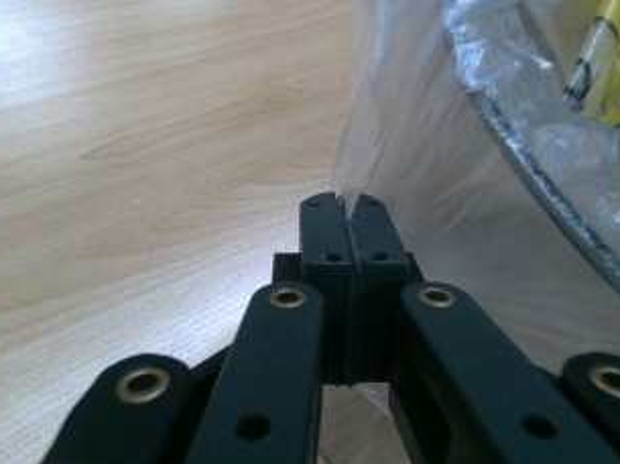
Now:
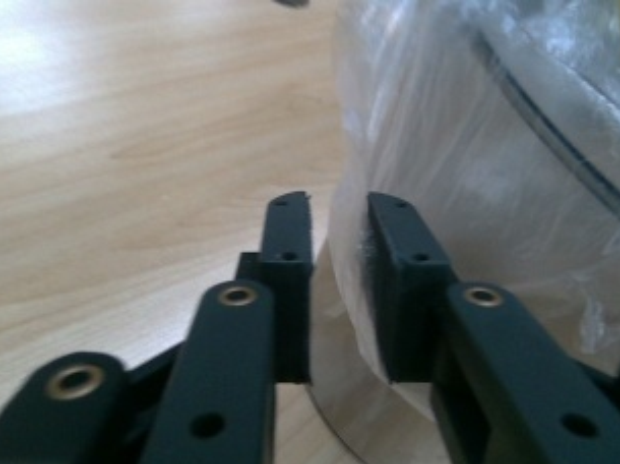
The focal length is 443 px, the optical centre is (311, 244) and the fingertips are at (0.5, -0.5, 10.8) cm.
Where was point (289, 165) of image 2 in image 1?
[269, 163]
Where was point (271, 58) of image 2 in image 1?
[251, 47]
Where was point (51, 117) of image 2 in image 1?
[16, 116]
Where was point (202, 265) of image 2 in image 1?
[176, 271]
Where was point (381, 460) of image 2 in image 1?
out of view
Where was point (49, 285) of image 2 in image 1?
[14, 298]
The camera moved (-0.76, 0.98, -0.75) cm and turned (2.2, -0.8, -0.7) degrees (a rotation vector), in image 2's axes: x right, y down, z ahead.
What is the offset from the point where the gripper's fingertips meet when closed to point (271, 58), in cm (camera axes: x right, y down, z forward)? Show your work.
Same point in image 1: (251, 47)
Lens distortion: small
With the camera's turn undone = (251, 47) rotated by (-2.2, 0.8, 0.7) degrees = (260, 67)
Shift in x = 260 - 271 = -11 px
Pixels from centre = 260 - 311 = -51 px
Depth = (focal length * move right - pixels from centre * move ahead) / shift = (443 * (-0.76) - (-51) * (-0.75)) / (-11) = (-336.68 - 38.25) / (-11) = -374.93 / (-11) = 34.1 cm
Right of the camera = (x - centre x) * depth / focal length = (271 - 311) * 34.1 / 443 = -3.1 cm
Down from the camera = (y - centre y) * depth / focal length = (58 - 244) * 34.1 / 443 = -14.3 cm
From the fingertips = (right, down, depth) - fingertips = (-3.1, -14.3, 34.1) - (0.5, -0.5, 10.8) = (-3.6, -13.8, 23.3) cm
Would the fingertips close on that exact spot? no
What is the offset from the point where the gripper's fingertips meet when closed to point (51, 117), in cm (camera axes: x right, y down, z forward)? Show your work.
Same point in image 1: (16, 116)
Lens distortion: small
With the camera's turn undone = (16, 116) rotated by (-2.2, 0.8, 0.7) degrees = (29, 132)
Shift in x = 29 - 51 = -22 px
Pixels from centre = 29 - 311 = -282 px
Depth = (focal length * move right - pixels from centre * move ahead) / shift = (443 * (-0.76) - (-282) * (-0.75)) / (-22) = (-336.68 - 211.5) / (-22) = -548.18 / (-22) = 24.9 cm
Right of the camera ~ -14.7 cm
Down from the camera ~ -7.3 cm
From the fingertips = (right, down, depth) - fingertips = (-14.7, -7.3, 24.9) - (0.5, -0.5, 10.8) = (-15.2, -6.8, 14.1) cm
Would the fingertips close on that exact spot? no
